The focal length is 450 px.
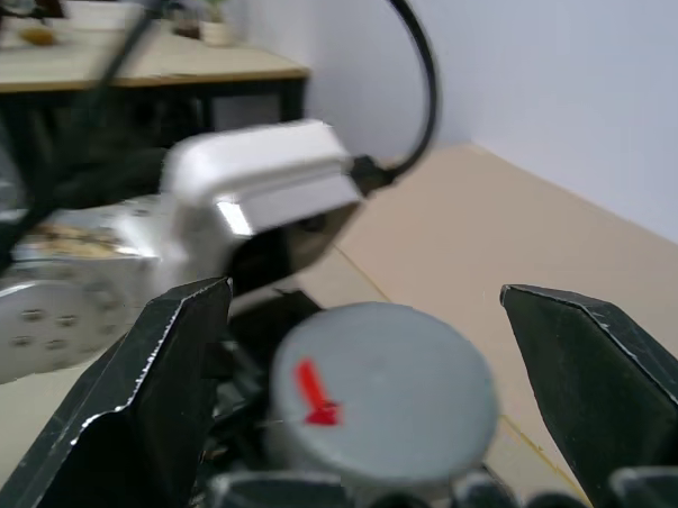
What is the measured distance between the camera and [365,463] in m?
0.083

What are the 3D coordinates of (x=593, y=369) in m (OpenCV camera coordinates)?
(0.041, 0.019, 0.072)

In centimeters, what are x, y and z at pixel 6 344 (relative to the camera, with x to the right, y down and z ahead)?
(-11.6, 3.2, 15.2)

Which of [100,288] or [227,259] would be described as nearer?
[227,259]

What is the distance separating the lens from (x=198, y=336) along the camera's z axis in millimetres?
80

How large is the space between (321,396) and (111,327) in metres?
0.109

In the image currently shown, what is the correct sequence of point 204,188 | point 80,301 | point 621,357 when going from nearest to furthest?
point 621,357, point 204,188, point 80,301

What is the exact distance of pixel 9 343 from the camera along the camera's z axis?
0.498 ft

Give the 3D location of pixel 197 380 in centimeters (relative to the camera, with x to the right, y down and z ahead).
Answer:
(-2.5, 2.2, 7.8)

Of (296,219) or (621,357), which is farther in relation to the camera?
(296,219)

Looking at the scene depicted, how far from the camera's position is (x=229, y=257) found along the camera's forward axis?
0.354 feet

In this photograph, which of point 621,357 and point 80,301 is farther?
point 80,301

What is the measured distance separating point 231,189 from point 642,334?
0.270 ft

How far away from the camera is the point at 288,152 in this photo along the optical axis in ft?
0.358

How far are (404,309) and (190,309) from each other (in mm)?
61

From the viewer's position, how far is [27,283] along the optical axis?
142mm

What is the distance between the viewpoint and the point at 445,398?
0.096 metres

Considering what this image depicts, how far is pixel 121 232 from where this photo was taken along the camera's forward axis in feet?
0.525

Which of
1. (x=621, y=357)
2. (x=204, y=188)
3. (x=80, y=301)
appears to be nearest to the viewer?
(x=621, y=357)

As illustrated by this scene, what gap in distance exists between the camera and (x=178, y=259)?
11.8cm

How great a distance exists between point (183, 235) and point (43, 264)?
0.066m

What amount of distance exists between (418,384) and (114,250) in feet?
0.378
